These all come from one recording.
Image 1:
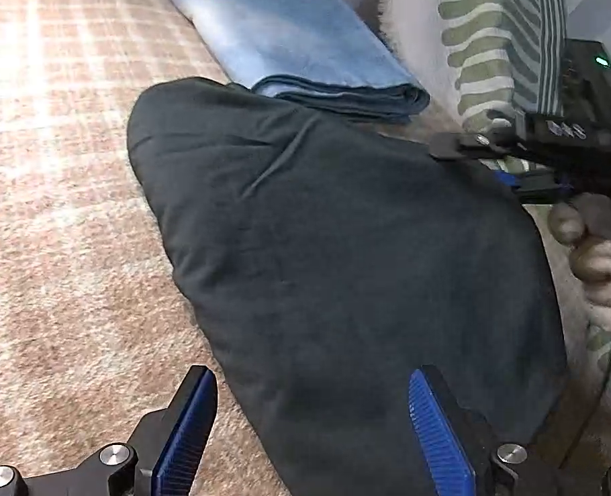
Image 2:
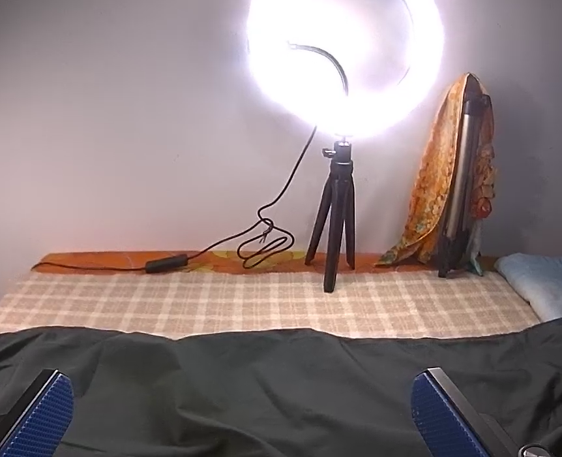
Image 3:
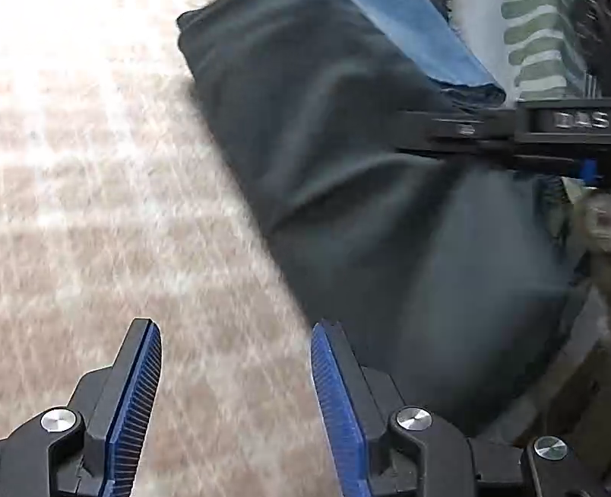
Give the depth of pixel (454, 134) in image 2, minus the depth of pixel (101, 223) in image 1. 37.2 cm
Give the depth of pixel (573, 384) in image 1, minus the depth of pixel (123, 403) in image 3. 41.5 cm
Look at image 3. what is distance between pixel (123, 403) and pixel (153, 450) 9.9 cm
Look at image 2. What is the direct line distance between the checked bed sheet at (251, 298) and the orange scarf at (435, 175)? 33.9 cm
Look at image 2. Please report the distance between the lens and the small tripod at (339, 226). 55.4 cm
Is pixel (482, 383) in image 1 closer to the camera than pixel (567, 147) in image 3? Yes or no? no
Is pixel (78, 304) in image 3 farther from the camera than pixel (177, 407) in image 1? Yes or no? yes
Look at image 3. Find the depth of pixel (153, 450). 16.3 cm
